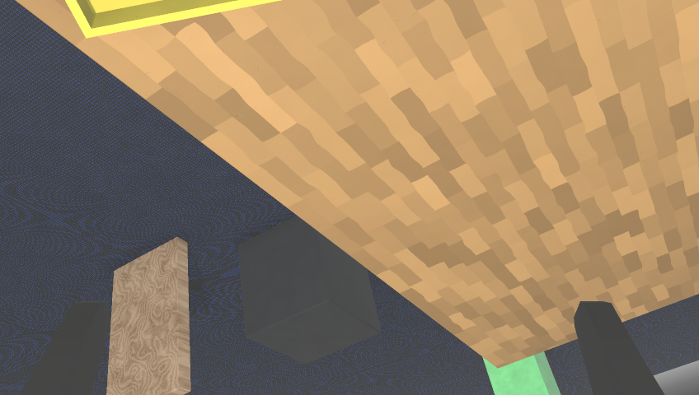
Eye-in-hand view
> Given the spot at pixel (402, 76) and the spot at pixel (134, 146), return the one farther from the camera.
The spot at pixel (134, 146)
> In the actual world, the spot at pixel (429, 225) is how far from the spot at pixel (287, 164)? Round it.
~0.23 m
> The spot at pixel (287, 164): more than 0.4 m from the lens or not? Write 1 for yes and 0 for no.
1
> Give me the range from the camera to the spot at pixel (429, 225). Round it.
~0.80 m
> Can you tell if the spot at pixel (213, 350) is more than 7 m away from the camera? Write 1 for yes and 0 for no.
0
